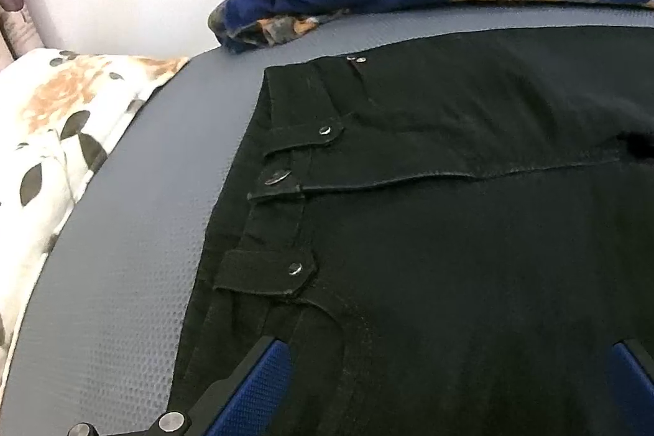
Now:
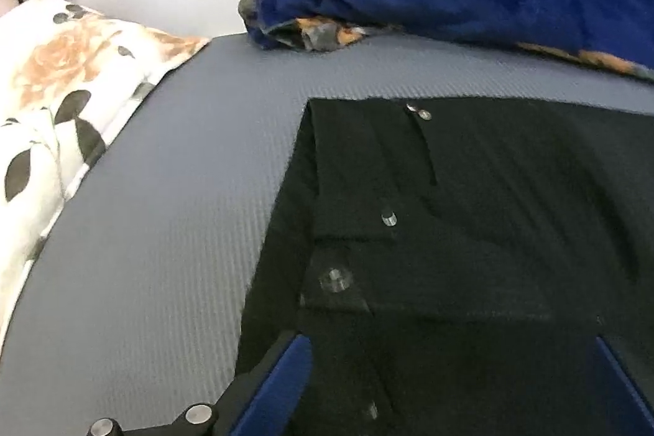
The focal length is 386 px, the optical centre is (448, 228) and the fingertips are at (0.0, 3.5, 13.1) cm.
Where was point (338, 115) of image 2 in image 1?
[289, 75]
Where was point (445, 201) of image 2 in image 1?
[377, 114]
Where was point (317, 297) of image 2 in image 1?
[261, 191]
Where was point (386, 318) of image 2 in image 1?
[321, 205]
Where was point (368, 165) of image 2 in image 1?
[311, 102]
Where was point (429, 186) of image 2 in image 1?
[363, 105]
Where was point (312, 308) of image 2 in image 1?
[257, 200]
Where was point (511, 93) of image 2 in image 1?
[442, 32]
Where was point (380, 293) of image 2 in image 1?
[314, 179]
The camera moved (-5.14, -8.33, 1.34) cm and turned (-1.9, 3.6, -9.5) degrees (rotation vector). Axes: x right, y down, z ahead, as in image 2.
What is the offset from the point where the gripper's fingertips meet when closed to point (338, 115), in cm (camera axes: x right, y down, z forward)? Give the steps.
In image 1: (289, 75)
Lens distortion: too large to triangulate
Estimated depth: about 27.4 cm
Right of the camera: about -8.3 cm
Down from the camera: about -8.5 cm
Offset = (right, down, depth) - fingertips = (-8.3, -8.5, 27.4) - (0.0, 3.5, 13.1) = (-8.3, -12.0, 14.3) cm
Is that point where the fingertips would close? no
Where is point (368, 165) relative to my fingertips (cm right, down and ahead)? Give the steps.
In image 1: (311, 102)
Lens distortion: too large to triangulate
Estimated depth: about 25.4 cm
Right of the camera = (x - centre x) * depth / focal length = (368 - 448) * 25.4 / 386 = -5.3 cm
Down from the camera = (y - centre y) * depth / focal length = (165 - 228) * 25.4 / 386 = -4.1 cm
Offset = (right, down, depth) - fingertips = (-5.3, -4.1, 25.4) - (0.0, 3.5, 13.1) = (-5.3, -7.6, 12.3) cm
Is that point where the fingertips would close? no
